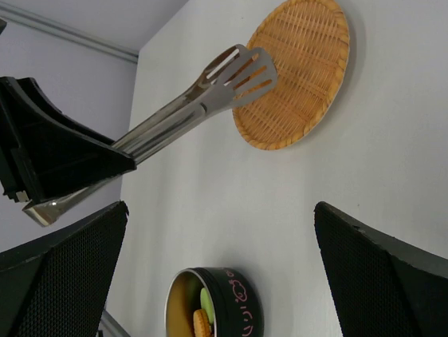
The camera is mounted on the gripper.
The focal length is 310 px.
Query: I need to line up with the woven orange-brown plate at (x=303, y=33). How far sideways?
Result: 9.0 cm to the right.
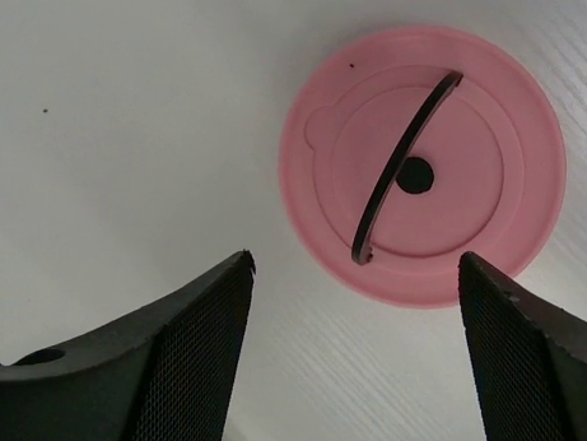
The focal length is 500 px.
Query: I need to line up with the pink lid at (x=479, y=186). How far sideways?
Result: 5.4 cm to the right.
